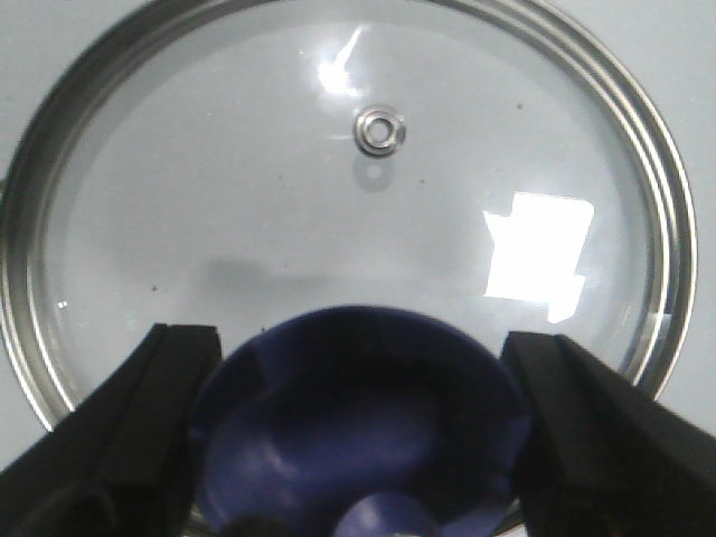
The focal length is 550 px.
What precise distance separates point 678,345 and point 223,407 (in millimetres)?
122

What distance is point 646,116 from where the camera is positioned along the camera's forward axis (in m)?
0.129

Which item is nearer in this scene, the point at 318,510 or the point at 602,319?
the point at 318,510

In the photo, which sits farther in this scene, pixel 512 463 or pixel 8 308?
pixel 8 308

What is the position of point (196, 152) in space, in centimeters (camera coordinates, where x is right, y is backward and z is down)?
(-3.9, -13.2, -2.2)

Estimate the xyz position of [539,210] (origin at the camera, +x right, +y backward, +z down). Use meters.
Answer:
(0.047, -0.142, -0.008)

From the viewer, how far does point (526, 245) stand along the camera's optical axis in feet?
0.477

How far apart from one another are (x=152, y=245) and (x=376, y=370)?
0.251 ft

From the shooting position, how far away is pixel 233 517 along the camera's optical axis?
9.2 centimetres

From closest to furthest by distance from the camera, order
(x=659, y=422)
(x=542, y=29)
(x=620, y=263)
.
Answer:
(x=659, y=422) < (x=542, y=29) < (x=620, y=263)

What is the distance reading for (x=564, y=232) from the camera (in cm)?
14.4

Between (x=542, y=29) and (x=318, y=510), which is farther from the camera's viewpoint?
(x=542, y=29)

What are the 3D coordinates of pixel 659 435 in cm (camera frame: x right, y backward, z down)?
(4.1, -7.5, 2.6)

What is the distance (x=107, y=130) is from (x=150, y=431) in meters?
0.078

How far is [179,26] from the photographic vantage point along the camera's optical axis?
0.121 metres

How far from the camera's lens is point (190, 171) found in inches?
5.27

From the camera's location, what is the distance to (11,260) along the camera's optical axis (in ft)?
0.452

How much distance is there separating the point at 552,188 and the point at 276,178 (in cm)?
6.9

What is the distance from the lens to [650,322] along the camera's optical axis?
152 mm

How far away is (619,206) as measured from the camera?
0.467 feet

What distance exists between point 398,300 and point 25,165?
0.318 feet

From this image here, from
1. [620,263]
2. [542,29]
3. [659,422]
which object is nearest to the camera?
[659,422]

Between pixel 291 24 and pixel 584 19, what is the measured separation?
2.60 inches
